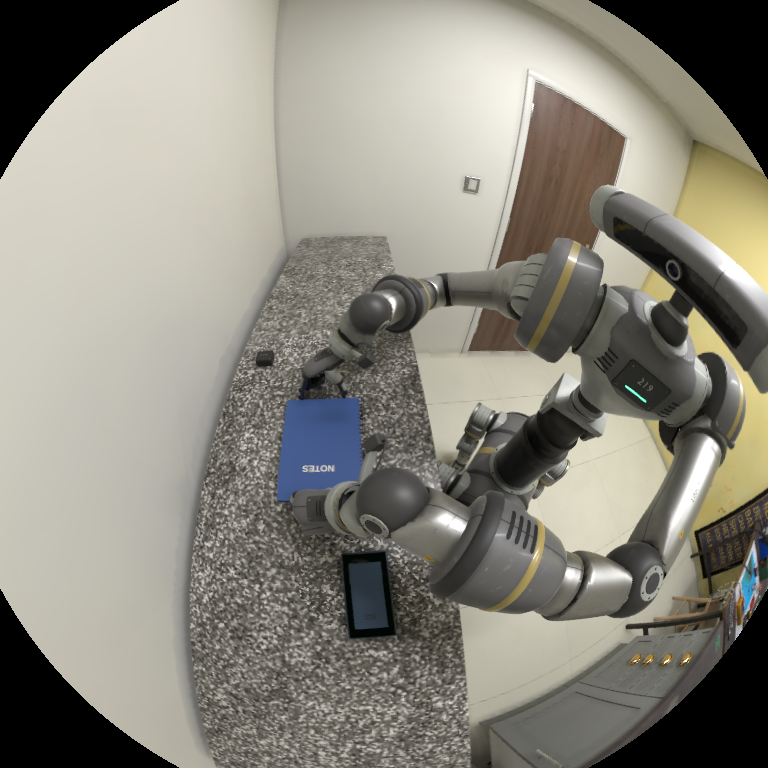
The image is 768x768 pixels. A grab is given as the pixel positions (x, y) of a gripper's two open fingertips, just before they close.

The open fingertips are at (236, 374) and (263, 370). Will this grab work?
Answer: No

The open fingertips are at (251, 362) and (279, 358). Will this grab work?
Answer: Yes

